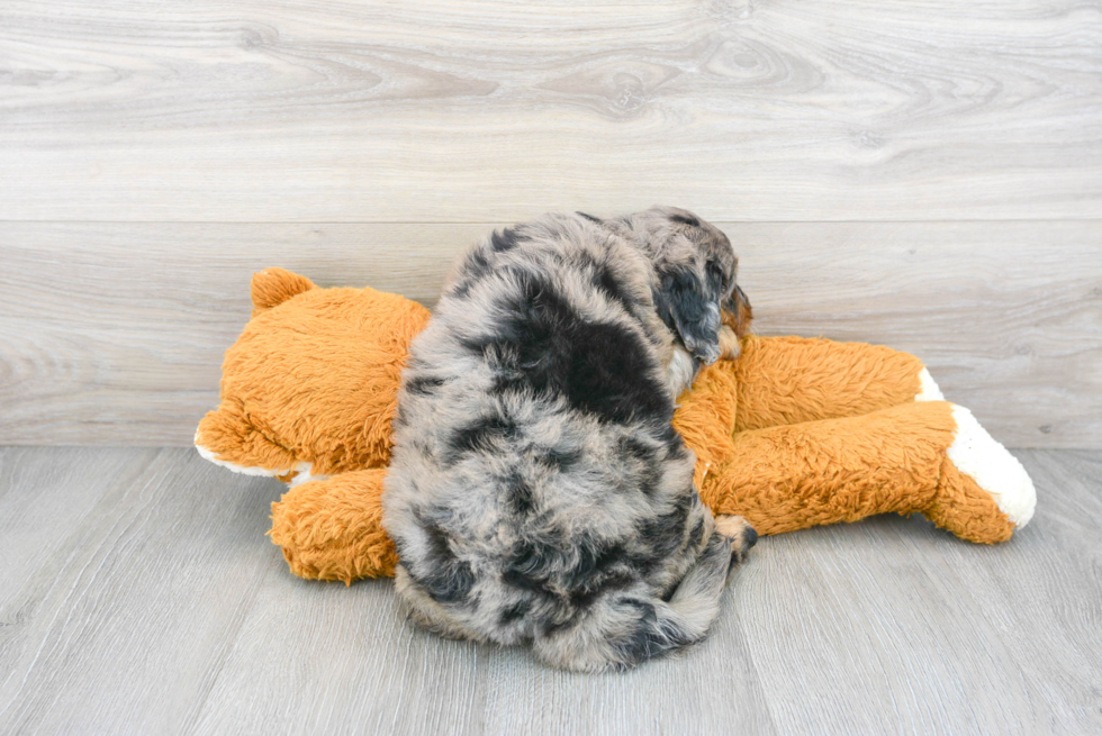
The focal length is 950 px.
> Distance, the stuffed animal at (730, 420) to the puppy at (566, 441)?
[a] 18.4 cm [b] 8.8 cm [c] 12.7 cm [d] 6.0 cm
a
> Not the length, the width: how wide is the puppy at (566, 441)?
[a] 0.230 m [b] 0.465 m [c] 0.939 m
a
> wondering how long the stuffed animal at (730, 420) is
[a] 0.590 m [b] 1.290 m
a
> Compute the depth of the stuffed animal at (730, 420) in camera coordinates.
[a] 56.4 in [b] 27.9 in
b
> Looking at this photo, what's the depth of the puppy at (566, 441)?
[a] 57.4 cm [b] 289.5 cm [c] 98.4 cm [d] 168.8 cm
a
